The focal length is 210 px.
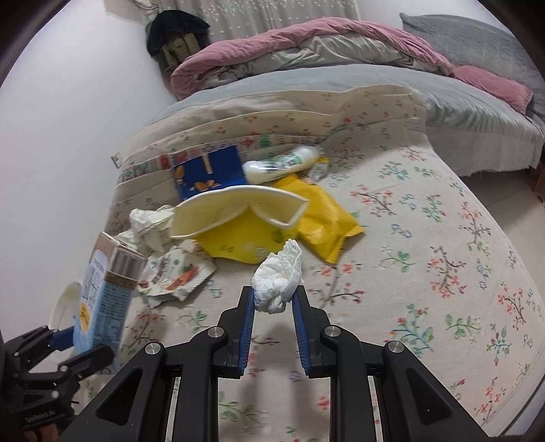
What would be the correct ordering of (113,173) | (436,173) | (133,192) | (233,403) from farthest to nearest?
1. (113,173)
2. (133,192)
3. (436,173)
4. (233,403)

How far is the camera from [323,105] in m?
0.24

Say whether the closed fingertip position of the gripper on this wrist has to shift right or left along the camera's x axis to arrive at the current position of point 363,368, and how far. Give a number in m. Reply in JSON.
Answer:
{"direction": "right", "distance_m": 0.029}

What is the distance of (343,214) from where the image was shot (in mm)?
199

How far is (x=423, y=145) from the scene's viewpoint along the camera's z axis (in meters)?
0.28

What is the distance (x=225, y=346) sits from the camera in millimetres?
72

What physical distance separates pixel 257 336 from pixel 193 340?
10.0cm

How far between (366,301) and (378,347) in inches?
3.82

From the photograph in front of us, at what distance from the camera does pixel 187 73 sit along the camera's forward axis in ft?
2.11

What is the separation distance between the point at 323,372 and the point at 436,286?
0.507 ft

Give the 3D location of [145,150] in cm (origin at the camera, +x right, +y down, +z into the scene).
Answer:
(-19.5, -13.5, 25.4)

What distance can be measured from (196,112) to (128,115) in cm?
140.6

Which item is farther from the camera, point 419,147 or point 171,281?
point 419,147

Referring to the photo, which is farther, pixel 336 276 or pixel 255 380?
pixel 336 276

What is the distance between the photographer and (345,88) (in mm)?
296

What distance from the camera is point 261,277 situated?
0.12 m

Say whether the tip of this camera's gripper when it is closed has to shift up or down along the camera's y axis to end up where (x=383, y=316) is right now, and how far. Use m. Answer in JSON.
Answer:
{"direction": "down", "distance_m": 0.027}

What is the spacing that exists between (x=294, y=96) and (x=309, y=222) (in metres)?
0.19

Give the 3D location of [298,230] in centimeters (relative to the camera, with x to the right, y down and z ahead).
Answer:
(2.4, -0.8, 20.6)

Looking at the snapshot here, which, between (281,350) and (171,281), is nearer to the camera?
(281,350)

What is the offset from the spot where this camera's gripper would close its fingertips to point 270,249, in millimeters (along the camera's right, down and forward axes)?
(-4, -27, 68)

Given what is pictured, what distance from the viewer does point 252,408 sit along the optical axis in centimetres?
12.1

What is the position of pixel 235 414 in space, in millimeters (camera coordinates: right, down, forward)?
(-30, 136, 119)

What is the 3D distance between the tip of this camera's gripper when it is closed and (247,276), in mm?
74

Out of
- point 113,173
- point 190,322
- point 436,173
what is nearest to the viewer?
point 190,322

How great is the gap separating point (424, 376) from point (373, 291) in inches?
4.83

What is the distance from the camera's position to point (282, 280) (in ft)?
0.37
